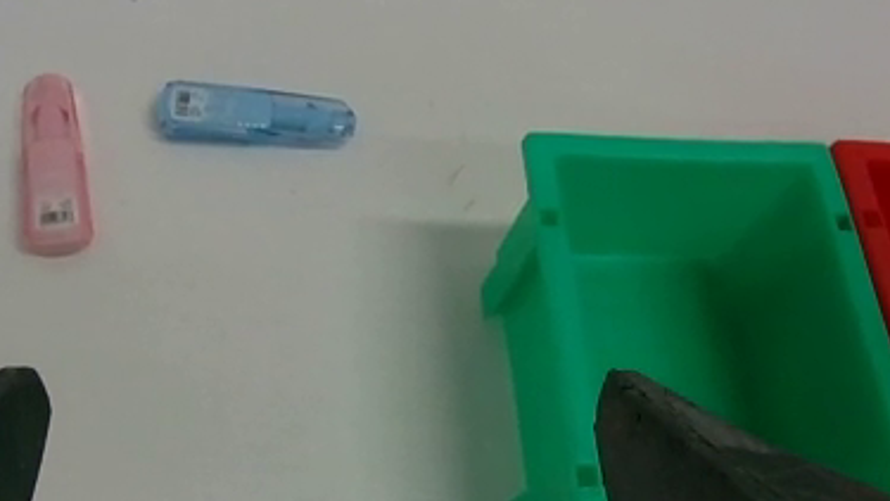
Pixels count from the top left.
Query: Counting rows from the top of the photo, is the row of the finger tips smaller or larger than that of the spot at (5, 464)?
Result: smaller
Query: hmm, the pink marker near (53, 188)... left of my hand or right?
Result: left
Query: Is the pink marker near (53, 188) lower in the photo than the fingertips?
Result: no
